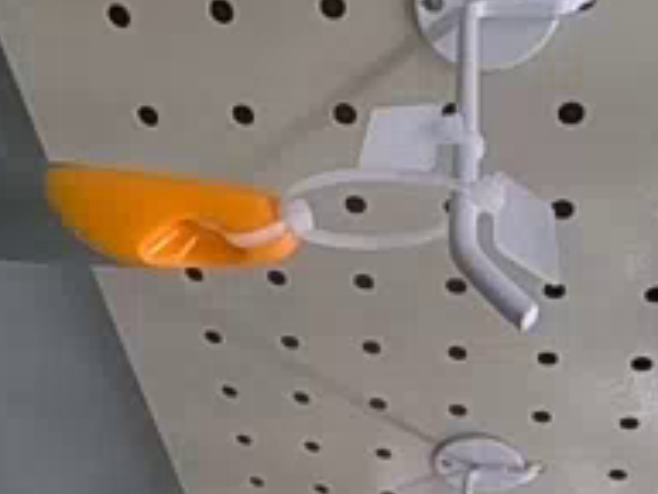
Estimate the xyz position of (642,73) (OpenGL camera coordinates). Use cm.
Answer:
(7.4, 4.1, -17.7)

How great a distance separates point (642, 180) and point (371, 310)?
0.091 m

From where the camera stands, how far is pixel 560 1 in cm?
16.8

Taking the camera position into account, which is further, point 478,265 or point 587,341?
point 587,341

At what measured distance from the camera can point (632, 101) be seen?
182 millimetres

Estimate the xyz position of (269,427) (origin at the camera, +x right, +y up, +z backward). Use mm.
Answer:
(-24, -72, -292)

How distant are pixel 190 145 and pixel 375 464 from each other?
0.150 meters

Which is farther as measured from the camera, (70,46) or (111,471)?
(111,471)

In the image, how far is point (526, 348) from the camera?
0.238 metres

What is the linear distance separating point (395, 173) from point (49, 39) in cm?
13.3

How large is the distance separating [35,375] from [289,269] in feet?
0.613

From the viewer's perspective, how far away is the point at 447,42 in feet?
0.588

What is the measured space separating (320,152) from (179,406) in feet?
0.451

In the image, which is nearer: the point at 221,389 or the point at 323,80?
the point at 323,80

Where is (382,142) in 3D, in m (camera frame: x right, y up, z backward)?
(0.009, 0.018, -0.129)

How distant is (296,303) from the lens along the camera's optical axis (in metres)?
0.247

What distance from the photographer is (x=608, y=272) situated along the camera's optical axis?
21.4 centimetres

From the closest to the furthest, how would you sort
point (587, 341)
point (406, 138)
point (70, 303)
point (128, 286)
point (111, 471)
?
point (406, 138) < point (587, 341) < point (128, 286) < point (70, 303) < point (111, 471)

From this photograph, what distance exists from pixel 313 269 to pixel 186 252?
0.107 metres

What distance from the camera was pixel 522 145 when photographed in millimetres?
195

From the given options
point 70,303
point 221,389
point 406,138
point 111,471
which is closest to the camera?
point 406,138

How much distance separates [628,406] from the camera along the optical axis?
24.4 cm

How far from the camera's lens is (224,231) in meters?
0.126
